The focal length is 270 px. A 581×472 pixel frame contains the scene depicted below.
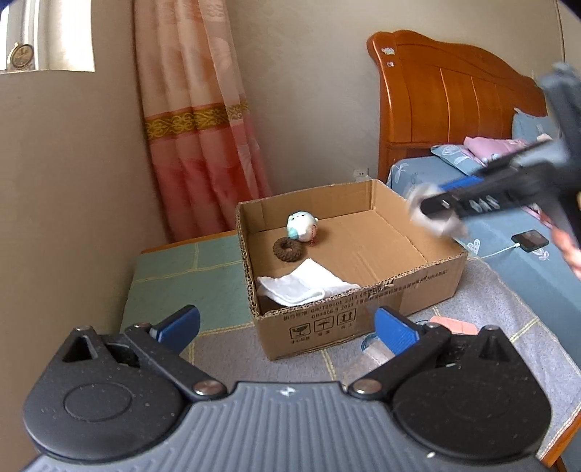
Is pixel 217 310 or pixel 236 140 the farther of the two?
pixel 236 140

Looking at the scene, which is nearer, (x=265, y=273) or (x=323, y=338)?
(x=323, y=338)

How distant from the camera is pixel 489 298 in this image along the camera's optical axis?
0.975ft

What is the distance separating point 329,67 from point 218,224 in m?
0.841

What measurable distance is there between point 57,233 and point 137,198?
12.85 inches

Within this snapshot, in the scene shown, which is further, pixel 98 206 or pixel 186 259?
pixel 186 259

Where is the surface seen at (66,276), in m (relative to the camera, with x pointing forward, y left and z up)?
(0.235, 0.257, -0.038)

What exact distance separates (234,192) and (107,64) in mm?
517

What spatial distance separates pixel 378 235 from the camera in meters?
0.423

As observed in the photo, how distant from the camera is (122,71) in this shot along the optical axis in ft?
1.471

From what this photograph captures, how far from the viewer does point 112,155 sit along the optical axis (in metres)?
0.414

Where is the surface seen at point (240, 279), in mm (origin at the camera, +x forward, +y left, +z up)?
(386, 68, -51)

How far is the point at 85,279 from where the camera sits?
0.913 ft

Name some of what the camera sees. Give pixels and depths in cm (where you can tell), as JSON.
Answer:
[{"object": "round blue-white plush toy", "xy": [302, 225], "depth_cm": 39.4}, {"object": "shallow cardboard box", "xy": [418, 283], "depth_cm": 26.3}, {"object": "brown fuzzy ring", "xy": [288, 248]}, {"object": "white folded cloth", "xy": [305, 285], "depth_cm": 32.1}, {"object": "wooden headboard", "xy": [447, 98], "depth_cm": 100.9}, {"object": "charging phone", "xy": [530, 240]}]

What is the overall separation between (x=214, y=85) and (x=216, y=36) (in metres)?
0.158

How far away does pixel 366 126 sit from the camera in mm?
1182

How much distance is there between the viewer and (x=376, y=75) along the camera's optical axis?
1.044 m

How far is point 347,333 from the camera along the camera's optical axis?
0.278 metres
